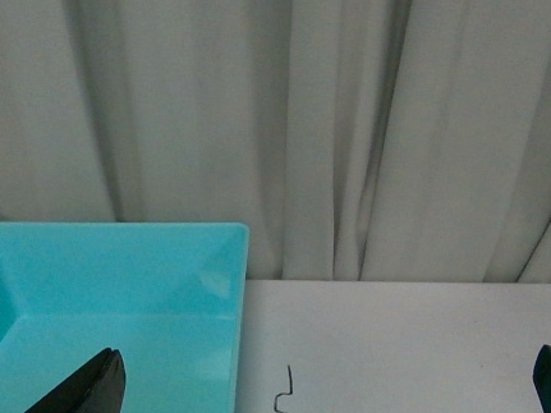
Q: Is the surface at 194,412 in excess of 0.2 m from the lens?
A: Yes.
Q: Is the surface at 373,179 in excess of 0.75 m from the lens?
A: No.
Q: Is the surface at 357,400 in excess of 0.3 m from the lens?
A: Yes.
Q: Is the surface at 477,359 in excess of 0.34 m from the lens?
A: Yes.
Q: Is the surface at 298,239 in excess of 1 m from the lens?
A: No.
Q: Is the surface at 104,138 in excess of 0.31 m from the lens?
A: Yes.
